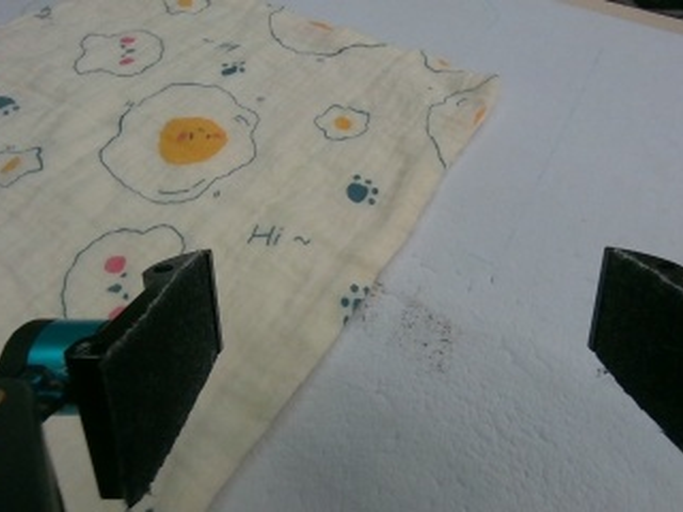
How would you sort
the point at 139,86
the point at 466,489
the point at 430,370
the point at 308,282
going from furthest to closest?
1. the point at 139,86
2. the point at 308,282
3. the point at 430,370
4. the point at 466,489

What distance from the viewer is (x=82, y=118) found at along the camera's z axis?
23.9cm

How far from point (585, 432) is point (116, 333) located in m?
0.139

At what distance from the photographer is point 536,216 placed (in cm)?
19.8

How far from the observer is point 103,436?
6.6 cm

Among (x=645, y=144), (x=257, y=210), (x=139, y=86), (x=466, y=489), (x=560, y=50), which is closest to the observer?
(x=466, y=489)

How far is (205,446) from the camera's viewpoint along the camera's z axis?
0.461 feet

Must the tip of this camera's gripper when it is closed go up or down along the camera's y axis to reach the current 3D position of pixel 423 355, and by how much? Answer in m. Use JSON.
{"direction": "down", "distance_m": 0.026}

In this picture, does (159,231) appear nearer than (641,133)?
Yes

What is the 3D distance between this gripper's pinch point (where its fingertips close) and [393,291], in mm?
64

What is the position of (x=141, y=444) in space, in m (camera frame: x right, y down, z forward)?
(-0.031, 0.029, 0.072)

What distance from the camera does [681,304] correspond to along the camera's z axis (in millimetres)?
73

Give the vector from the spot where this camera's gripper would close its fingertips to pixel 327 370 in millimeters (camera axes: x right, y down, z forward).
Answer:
(-17, 30, 44)

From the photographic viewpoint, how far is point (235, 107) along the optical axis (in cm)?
24.5

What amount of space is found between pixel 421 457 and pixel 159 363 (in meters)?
0.092

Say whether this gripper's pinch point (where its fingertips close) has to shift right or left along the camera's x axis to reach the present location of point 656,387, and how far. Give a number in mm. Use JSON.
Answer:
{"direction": "right", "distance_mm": 43}

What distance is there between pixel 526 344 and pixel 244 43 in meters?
0.239

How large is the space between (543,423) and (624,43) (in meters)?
0.266

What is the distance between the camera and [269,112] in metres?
0.243

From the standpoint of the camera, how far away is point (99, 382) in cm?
6.4

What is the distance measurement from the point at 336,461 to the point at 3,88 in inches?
10.49

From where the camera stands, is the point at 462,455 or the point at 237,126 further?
the point at 237,126

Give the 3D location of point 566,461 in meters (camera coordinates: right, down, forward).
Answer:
(0.068, 0.062, 0.137)

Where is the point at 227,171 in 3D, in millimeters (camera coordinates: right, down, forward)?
(-52, -39, 215)

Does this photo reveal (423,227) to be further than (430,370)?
Yes

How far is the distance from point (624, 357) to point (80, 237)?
0.634 feet

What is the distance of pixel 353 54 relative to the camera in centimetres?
27.8
